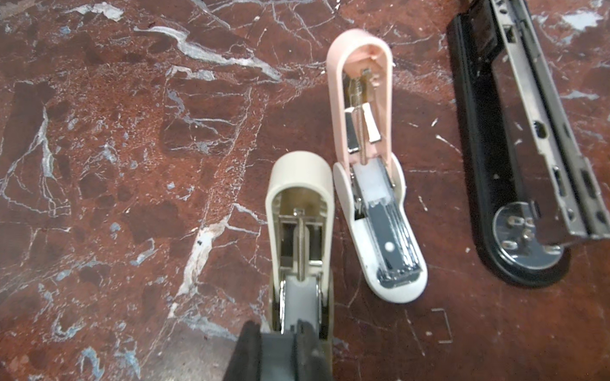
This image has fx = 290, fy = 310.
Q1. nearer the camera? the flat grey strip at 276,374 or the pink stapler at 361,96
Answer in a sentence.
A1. Of the flat grey strip at 276,374 and the pink stapler at 361,96, the shallower in depth is the flat grey strip.

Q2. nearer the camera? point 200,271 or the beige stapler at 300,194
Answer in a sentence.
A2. Of point 200,271 and the beige stapler at 300,194, the shallower in depth is the beige stapler at 300,194.

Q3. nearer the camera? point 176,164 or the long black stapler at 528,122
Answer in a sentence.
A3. Of point 176,164 and the long black stapler at 528,122, the shallower in depth is the long black stapler at 528,122.

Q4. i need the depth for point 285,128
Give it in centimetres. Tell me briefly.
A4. Point 285,128 sits 17.6 centimetres from the camera.

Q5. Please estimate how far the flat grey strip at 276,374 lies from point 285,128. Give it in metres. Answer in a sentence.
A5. The direct distance between the flat grey strip at 276,374 and point 285,128 works out to 0.125 metres.

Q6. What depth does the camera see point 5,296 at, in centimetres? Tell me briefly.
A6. The distance from the camera to point 5,296 is 14.8 centimetres.

